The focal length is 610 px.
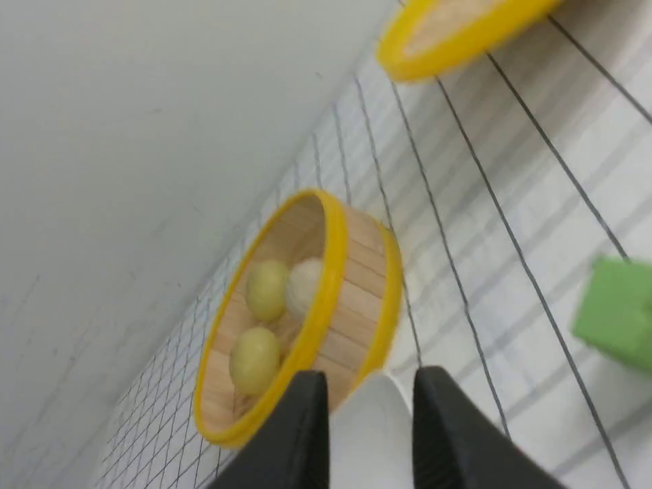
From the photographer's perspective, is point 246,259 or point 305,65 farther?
point 305,65

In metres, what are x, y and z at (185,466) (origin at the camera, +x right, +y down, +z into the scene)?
(-0.157, 0.250, 0.693)

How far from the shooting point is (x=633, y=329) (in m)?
0.235

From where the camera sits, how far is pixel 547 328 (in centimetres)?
32.4

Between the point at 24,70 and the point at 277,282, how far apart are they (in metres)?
0.459

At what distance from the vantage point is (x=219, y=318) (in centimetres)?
60.1

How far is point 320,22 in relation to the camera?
75.7cm

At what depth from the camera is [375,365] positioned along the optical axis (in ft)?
1.461

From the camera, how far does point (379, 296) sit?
0.457m

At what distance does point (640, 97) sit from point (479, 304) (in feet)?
0.483

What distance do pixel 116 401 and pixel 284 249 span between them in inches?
25.73

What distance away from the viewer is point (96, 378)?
1.083 metres

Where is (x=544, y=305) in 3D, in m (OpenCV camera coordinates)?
(0.119, 0.034, 0.333)

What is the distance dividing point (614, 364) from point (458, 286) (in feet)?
0.457

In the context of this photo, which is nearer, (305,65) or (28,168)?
(305,65)

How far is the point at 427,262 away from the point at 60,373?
840 mm

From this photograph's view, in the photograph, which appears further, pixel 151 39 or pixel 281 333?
pixel 151 39

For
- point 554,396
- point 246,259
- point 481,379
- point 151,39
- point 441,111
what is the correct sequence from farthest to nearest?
point 151,39 → point 246,259 → point 441,111 → point 481,379 → point 554,396

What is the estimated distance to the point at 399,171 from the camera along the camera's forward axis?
0.564 metres

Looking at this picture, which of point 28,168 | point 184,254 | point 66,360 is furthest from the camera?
point 66,360

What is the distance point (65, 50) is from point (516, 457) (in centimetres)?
80.8

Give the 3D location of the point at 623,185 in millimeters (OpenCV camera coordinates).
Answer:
(156, -31, 320)

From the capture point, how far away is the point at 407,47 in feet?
1.564
